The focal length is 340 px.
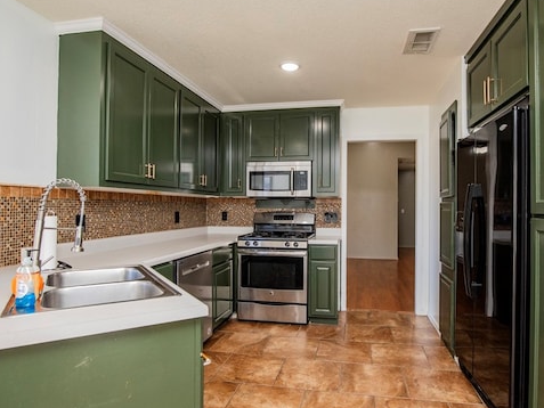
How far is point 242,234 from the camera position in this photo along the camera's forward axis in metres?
4.14

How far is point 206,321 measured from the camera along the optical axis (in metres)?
2.95

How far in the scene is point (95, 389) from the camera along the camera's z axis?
3.53ft

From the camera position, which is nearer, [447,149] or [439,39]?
[439,39]

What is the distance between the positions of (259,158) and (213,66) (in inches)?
48.1

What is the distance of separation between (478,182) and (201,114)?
254cm

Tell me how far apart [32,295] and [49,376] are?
0.30 meters

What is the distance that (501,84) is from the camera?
1929 mm

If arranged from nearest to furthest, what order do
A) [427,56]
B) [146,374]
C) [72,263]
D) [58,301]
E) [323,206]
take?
1. [146,374]
2. [58,301]
3. [72,263]
4. [427,56]
5. [323,206]

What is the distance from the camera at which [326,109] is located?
365 centimetres

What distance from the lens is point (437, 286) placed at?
337 centimetres

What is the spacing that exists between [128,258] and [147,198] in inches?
41.4

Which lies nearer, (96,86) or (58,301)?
(58,301)

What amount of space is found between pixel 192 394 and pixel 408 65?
269cm

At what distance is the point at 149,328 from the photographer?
114cm

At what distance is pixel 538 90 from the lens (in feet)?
4.99

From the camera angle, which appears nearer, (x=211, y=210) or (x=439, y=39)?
(x=439, y=39)

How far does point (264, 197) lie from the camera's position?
3.86 meters

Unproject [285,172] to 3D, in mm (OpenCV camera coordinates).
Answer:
(158, -340, 3712)

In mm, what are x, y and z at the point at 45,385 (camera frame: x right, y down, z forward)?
(-662, 534, 1029)

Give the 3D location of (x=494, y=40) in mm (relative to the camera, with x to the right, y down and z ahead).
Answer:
(1348, -989, 1997)

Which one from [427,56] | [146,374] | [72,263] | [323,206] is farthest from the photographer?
[323,206]

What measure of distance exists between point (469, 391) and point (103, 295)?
2281 millimetres
